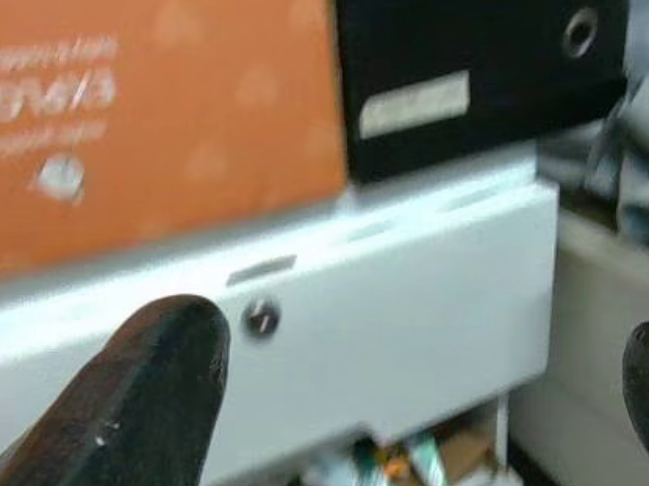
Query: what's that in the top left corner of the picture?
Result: it's an orange box or package with some pale printing on it.
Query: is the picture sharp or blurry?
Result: pretty blurry
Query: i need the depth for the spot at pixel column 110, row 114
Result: 29.1 cm
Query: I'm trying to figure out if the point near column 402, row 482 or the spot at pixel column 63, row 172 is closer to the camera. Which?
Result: the spot at pixel column 63, row 172
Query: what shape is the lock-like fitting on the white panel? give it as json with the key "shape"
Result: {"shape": "round"}
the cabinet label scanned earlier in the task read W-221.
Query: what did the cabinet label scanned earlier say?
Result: the cabinet label read W-221.
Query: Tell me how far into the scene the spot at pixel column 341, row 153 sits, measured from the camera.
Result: 34.7 cm
